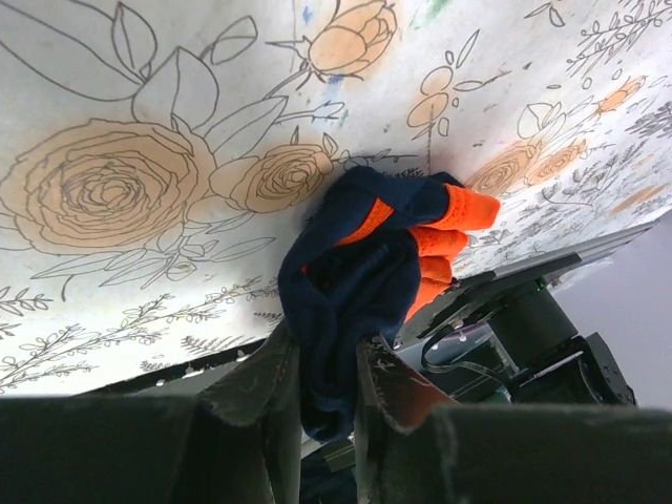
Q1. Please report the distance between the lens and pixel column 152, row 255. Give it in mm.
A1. Somewhere near 117 mm.

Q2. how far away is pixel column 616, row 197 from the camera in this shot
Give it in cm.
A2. Close to 33.9 cm.

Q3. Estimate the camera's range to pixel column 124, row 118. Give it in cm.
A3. It's 7.8 cm away.

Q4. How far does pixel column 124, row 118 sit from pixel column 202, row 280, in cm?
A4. roughly 7.0 cm

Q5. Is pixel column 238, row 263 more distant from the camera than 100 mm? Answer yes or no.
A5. yes

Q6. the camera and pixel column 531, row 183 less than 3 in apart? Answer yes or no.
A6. no

